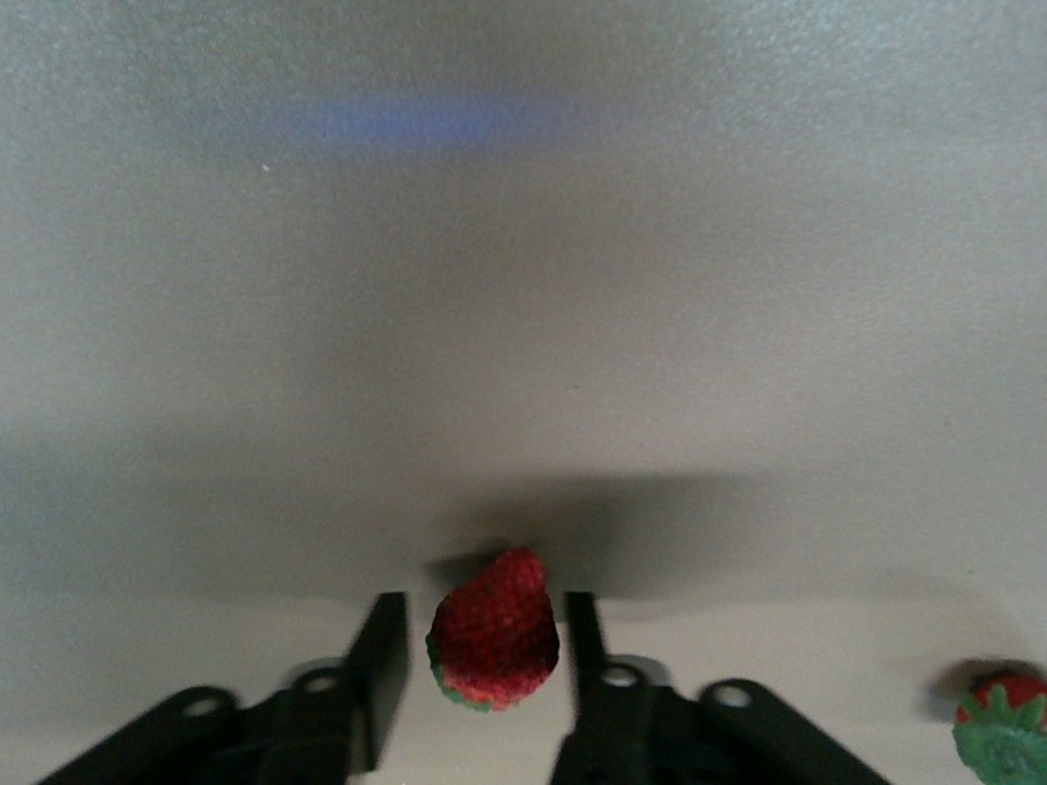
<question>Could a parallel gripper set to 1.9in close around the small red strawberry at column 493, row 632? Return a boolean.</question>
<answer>true</answer>
